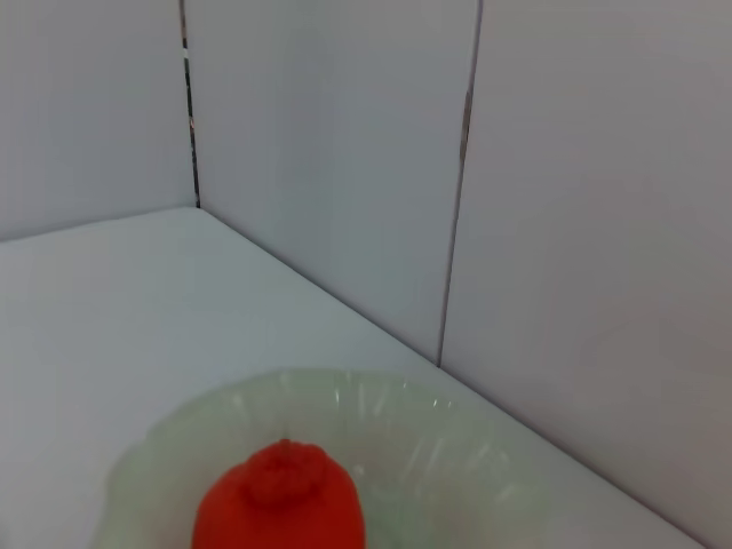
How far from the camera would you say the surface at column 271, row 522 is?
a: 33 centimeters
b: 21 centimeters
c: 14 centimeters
a
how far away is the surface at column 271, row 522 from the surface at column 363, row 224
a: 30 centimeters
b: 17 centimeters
a
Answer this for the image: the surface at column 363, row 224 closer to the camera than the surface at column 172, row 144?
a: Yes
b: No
a
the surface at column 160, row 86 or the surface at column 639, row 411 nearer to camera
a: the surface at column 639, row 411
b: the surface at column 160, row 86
a
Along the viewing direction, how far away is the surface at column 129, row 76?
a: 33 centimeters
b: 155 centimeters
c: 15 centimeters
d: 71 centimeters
d
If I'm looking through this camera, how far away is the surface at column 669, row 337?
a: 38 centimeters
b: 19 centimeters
a
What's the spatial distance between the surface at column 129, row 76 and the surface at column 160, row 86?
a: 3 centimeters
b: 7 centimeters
a
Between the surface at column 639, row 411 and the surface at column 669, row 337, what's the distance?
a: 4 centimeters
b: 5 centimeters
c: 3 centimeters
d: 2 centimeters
b
